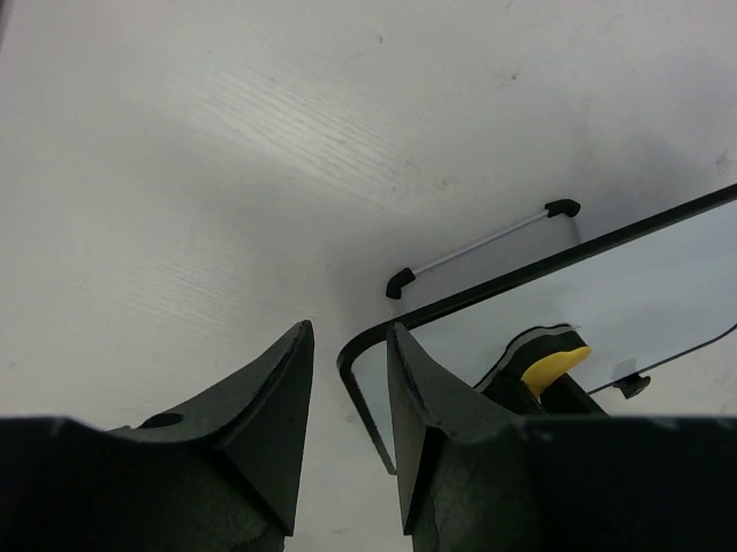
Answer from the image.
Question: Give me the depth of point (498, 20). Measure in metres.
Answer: 0.297 metres

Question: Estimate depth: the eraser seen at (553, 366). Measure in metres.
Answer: 0.228 metres

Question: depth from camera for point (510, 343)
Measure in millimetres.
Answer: 228 millimetres

